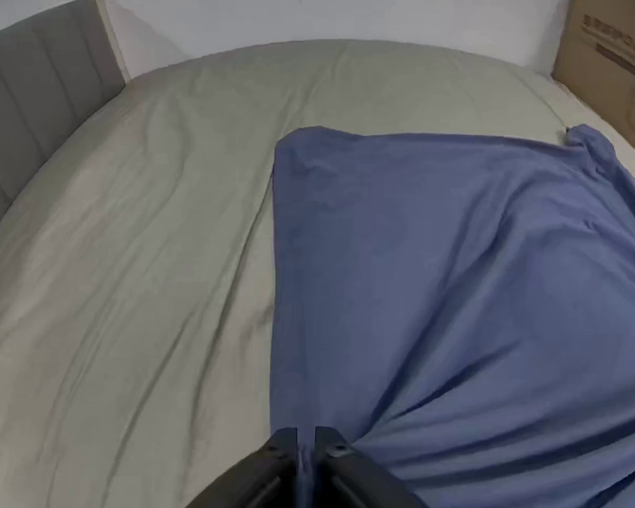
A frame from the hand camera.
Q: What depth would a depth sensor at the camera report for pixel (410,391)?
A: 15.4 centimeters.
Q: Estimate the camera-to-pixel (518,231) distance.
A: 24.2 centimeters.
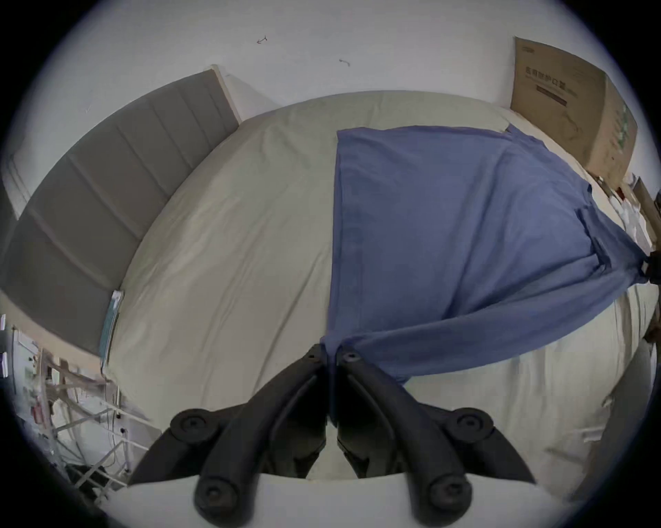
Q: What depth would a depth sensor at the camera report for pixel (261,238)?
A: 23.5 centimeters.
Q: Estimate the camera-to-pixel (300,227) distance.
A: 23.0 centimeters.
